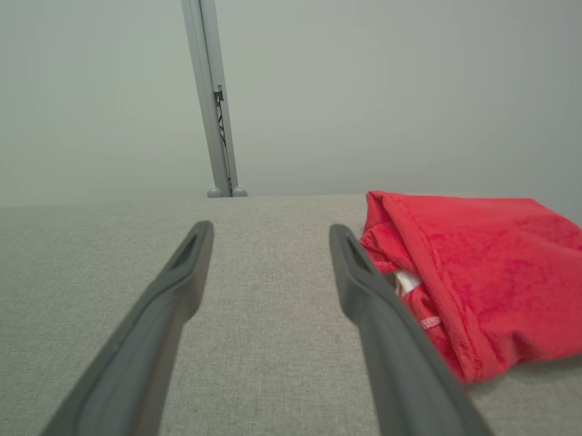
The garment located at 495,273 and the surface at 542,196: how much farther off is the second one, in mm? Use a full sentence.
Depth-wise, the surface at 542,196 exceeds the garment located at 495,273 by 513 millimeters.

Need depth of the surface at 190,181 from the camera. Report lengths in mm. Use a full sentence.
In camera coordinates, the surface at 190,181 has a depth of 790 millimeters.

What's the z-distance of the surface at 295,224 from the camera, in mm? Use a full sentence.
Seen from the camera, the surface at 295,224 lies at a depth of 395 millimeters.

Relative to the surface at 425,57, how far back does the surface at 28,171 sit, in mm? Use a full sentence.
With the surface at 425,57 set to zero depth, the surface at 28,171 sits at 194 millimeters.

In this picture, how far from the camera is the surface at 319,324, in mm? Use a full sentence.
The image puts the surface at 319,324 at a depth of 256 millimeters.

